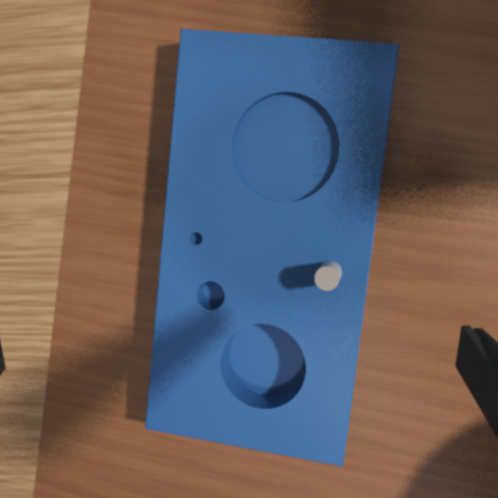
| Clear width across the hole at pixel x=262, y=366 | 3 centimeters |
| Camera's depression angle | 76° |
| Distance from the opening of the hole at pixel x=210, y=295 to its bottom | 1 centimeter |
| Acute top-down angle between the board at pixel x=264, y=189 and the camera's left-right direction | 84° |
